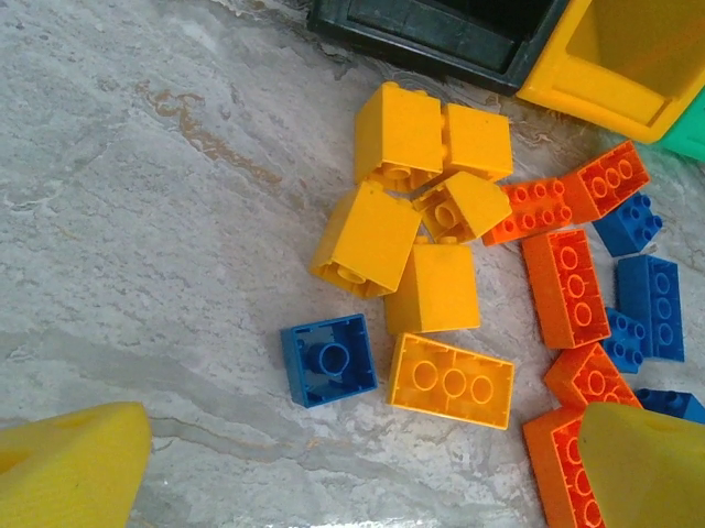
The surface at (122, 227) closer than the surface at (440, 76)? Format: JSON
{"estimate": true}
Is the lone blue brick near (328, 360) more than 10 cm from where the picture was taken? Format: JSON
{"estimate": true}
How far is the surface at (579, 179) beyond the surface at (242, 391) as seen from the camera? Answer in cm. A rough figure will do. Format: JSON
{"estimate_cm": 8}
